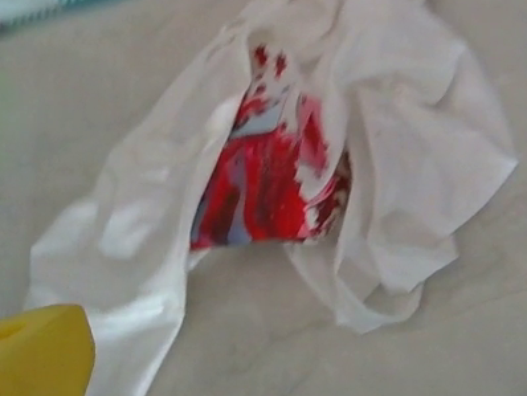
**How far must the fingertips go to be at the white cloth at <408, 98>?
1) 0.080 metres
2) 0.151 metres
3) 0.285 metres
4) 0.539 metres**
3

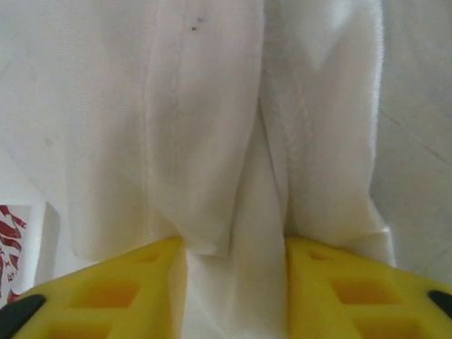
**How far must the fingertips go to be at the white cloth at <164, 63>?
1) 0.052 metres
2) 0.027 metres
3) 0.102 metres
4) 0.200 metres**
1

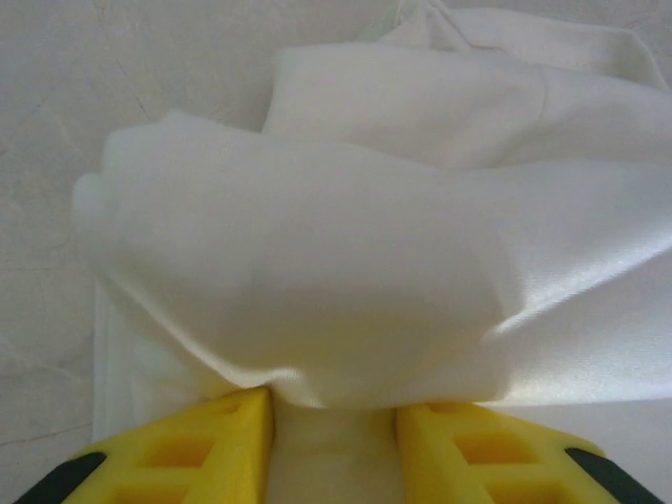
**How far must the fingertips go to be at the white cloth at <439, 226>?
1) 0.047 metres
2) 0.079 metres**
1

